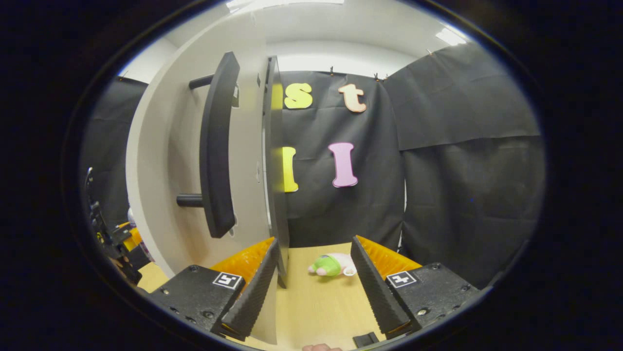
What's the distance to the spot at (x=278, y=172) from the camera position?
around 51.5 cm
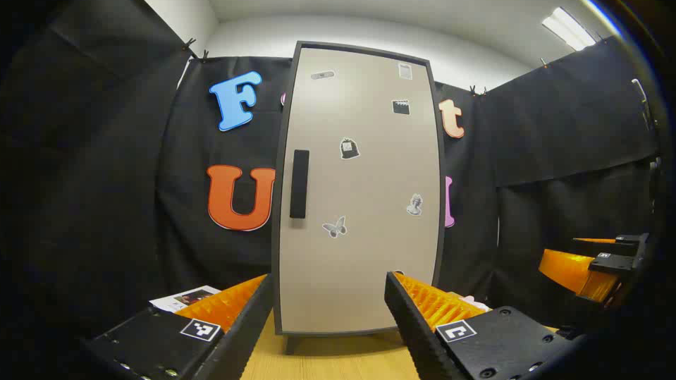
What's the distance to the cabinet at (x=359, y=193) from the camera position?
around 45.9 cm
